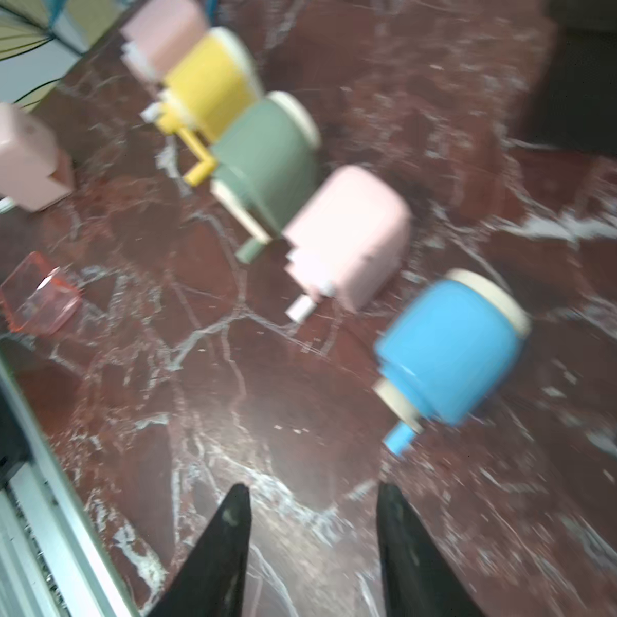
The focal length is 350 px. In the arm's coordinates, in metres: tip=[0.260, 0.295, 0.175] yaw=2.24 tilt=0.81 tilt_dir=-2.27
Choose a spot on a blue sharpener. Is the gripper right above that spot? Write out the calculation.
Blue sharpener: pixel (450, 347)
Where the gripper would land: (359, 457)
Gap right in the picture ~ 0.053 m
Gap up in the picture ~ 0.055 m
Picture right, in the arm's axes = (cos(yaw), sin(yaw)) = (cos(2.24), sin(2.24)) = (-0.620, 0.784)
Picture up, in the arm's axes = (-sin(yaw), cos(yaw)) = (-0.784, -0.620)
Move = gap right * picture right + gap up * picture up = 0.053 * (-0.620, 0.784) + 0.055 * (-0.784, -0.620) = (-0.076, 0.007) m
New position = tip + move = (0.260, 0.295) + (-0.076, 0.007) = (0.184, 0.302) m
Distance to move = sqrt((-0.076)**2 + 0.007**2) = 0.076 m
Lined up (within 0.02 m)? 0.076 >= 0.02, so no
